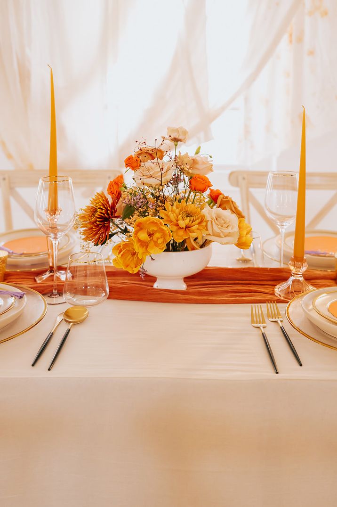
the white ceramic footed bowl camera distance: 128.9 centimetres
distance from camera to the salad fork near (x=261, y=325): 118.6 centimetres
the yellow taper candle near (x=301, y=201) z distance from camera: 124.3 centimetres
